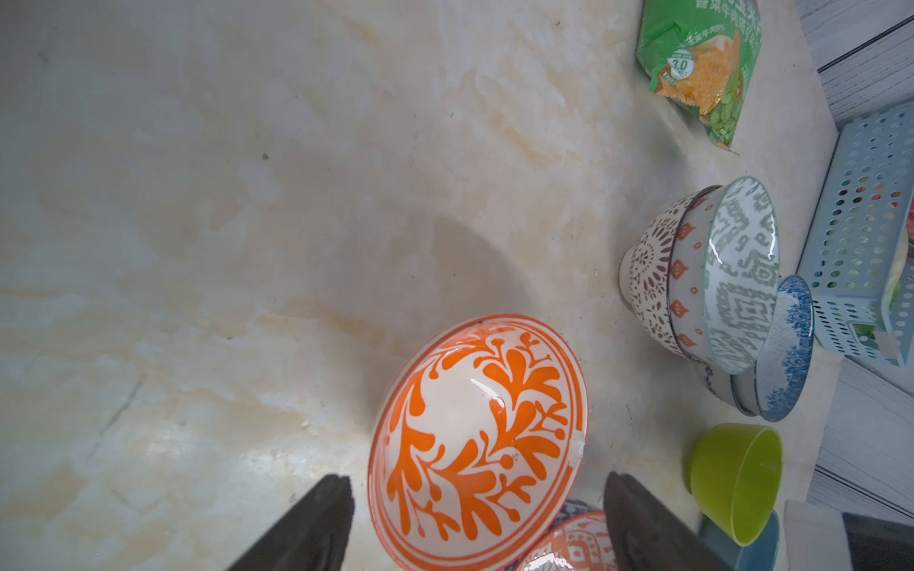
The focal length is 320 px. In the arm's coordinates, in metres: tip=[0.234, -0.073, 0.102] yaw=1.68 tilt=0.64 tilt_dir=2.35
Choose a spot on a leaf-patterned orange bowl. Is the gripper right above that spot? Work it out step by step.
Leaf-patterned orange bowl: pixel (480, 435)
Going straight down, the gripper lands at: (379, 383)
Gap right in the picture ≈ 0.054 m
Gap up in the picture ≈ -0.034 m
Picture right, in the arm's axes = (cos(yaw), sin(yaw)) = (cos(1.68), sin(1.68)) = (-0.109, 0.994)
Picture up, in the arm's axes = (-sin(yaw), cos(yaw)) = (-0.994, -0.109)
Move = gap right * picture right + gap up * picture up = 0.054 * (-0.109, 0.994) + (-0.034) * (-0.994, -0.109) = (0.028, 0.057) m
Target = tip + move = (0.234, -0.073) + (0.028, 0.057) = (0.262, -0.016) m
Length of the move = sqrt(0.028^2 + 0.057^2) = 0.064 m
Lined up (within 0.02 m)? 0.064 >= 0.02, so no
